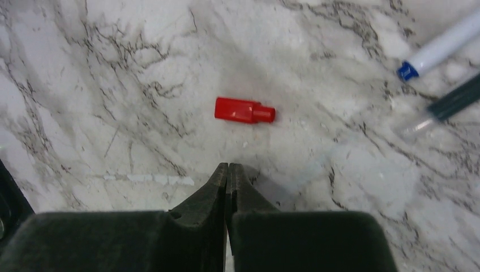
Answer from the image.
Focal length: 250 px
For my lab report, what is the width of the red cap?
That'd be about 0.012m.

what length is the red cap
Around 0.035m long.

